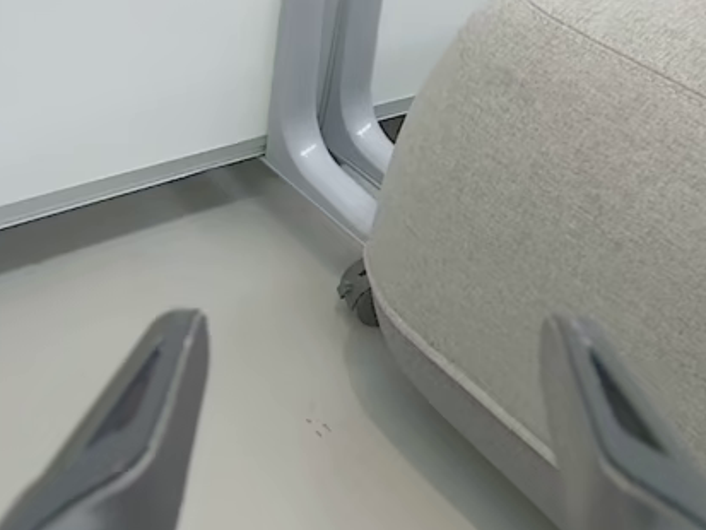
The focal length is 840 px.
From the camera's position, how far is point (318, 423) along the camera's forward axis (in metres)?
0.602

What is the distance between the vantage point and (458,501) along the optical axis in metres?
0.573

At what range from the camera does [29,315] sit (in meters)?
0.630

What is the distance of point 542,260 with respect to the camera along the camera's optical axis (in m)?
0.428

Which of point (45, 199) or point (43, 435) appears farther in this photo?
point (45, 199)

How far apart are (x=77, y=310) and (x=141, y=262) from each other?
0.250ft

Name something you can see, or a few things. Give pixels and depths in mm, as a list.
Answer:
- grey metal post [322,48]: 724 mm

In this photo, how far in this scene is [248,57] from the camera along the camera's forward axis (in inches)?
26.86

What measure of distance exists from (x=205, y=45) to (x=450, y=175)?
27.2cm

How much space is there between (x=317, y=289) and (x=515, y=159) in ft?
1.028

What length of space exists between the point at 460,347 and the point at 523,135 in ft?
0.444

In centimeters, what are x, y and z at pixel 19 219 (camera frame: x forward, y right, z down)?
(62.2, -25.0, -3.5)

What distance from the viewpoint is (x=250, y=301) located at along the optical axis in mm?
687

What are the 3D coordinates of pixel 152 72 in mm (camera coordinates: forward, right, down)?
(626, -150, -145)

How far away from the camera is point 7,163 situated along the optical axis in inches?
23.19

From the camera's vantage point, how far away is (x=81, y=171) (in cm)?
63.4
